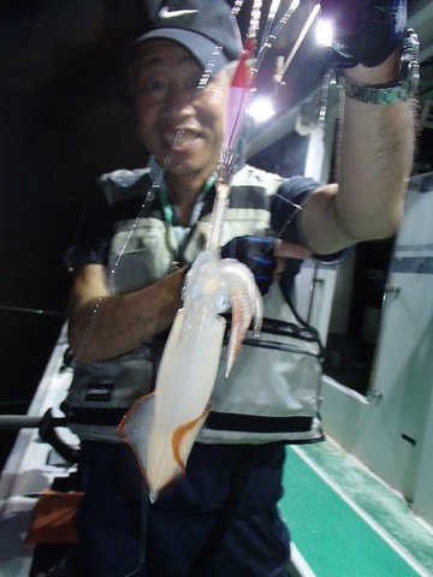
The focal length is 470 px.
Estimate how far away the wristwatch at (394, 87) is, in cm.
42.4
